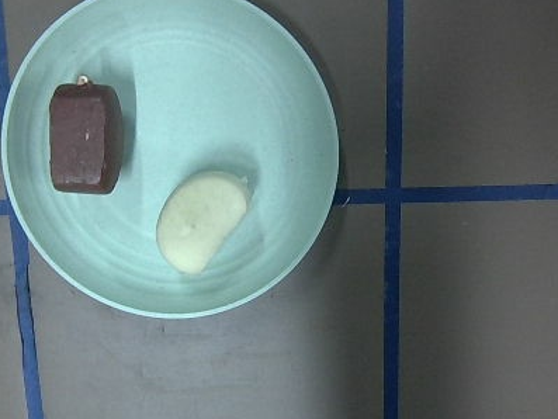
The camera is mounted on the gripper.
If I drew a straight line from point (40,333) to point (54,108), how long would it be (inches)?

roughly 6.2 inches

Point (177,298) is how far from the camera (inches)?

roughly 16.2 inches

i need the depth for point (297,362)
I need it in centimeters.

roughly 43.6 centimeters

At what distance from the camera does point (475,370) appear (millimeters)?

roughly 437 millimeters

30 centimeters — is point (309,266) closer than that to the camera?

no

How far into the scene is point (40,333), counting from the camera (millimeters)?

roughly 433 millimeters

